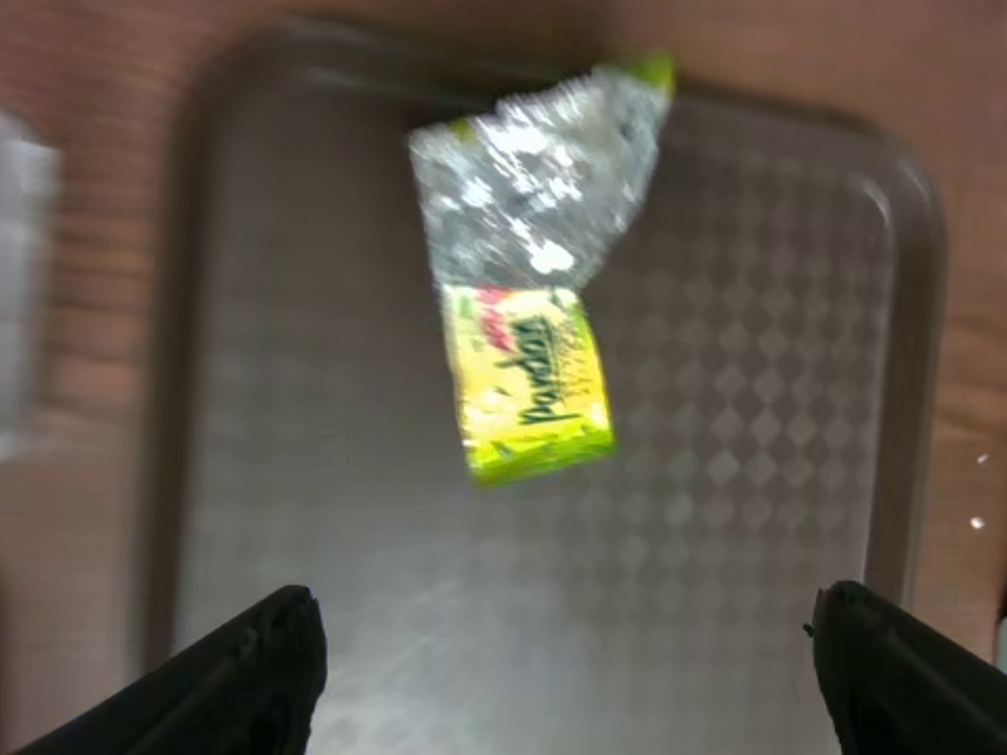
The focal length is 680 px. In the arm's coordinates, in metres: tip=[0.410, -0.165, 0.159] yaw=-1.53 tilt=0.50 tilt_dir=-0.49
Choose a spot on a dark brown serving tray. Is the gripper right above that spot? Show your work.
Dark brown serving tray: pixel (569, 609)
Spot straight below the gripper: (441, 456)
Gap right in the picture ≈ 0.049 m
Gap up in the picture ≈ -0.063 m
Picture right, in the arm's axes = (cos(yaw), sin(yaw)) = (cos(-1.53), sin(-1.53)) = (0.041, -0.999)
Picture up, in the arm's axes = (-sin(yaw), cos(yaw)) = (0.999, 0.041)
Move = gap right * picture right + gap up * picture up = 0.049 * (0.041, -0.999) + (-0.063) * (0.999, 0.041) = (-0.061, -0.052) m
Goal = tip + move = (0.410, -0.165) + (-0.061, -0.052) = (0.349, -0.217) m
Distance to move = sqrt((-0.061)^2 + (-0.052)^2) = 0.080 m
Lined up (within 0.02 m)? 0.080 >= 0.02, so no
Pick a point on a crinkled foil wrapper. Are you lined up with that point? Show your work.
Crinkled foil wrapper: pixel (531, 170)
Spot straight below the gripper: (441, 456)
Gap right in the picture ≈ 0.028 m
Gap up in the picture ≈ 0.102 m
Picture right, in the arm's axes = (cos(yaw), sin(yaw)) = (cos(-1.53), sin(-1.53)) = (0.041, -0.999)
Picture up, in the arm's axes = (-sin(yaw), cos(yaw)) = (0.999, 0.041)
Move = gap right * picture right + gap up * picture up = 0.028 * (0.041, -0.999) + 0.102 * (0.999, 0.041) = (0.103, -0.024) m
Goal = tip + move = (0.410, -0.165) + (0.103, -0.024) = (0.513, -0.189) m
Distance to move = sqrt(0.103^2 + (-0.024)^2) = 0.106 m
Lined up (within 0.02 m)? 0.106 >= 0.02, so no
